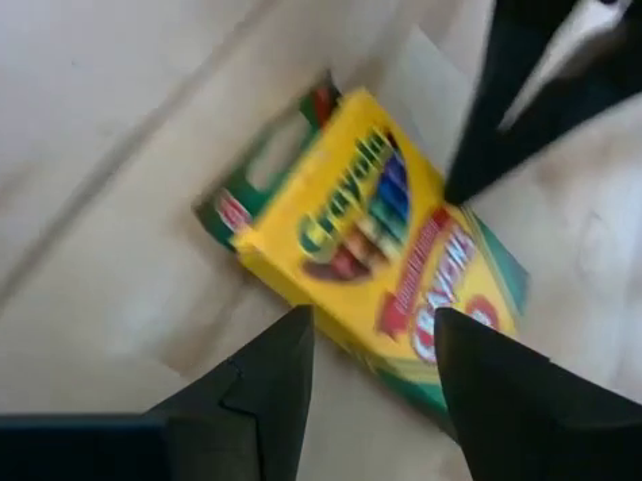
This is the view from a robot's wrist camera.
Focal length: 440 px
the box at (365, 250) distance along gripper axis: 0.023 m.
